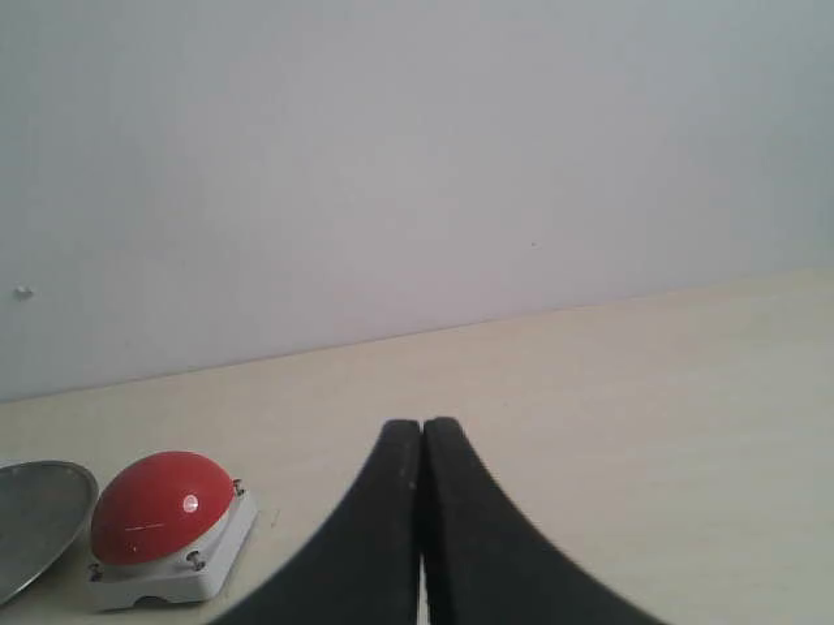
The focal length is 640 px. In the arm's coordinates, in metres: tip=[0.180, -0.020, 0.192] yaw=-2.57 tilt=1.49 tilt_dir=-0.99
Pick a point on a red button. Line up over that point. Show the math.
Red button: pixel (160, 505)
Going straight down, the gripper lands: below the image
Offset right in the image ≈ -0.194 m
Offset up in the image ≈ 0.216 m
Image right, in the arm's axes = (cos(yaw), sin(yaw)) = (cos(-2.57), sin(-2.57)) = (-0.841, -0.541)
Image up, in the arm's axes = (-sin(yaw), cos(yaw)) = (0.541, -0.841)
Move = offset right × image right + offset up × image up = -0.194 × (-0.841, -0.541) + 0.216 × (0.541, -0.841) = (0.280, -0.077) m
New position = tip + move = (0.180, -0.020) + (0.280, -0.077) = (0.460, -0.097) m
Distance to move = √(0.280² + (-0.077)²) = 0.290 m
Lined up to begin with (within 0.02 m)? 0.290 ≥ 0.02, so no
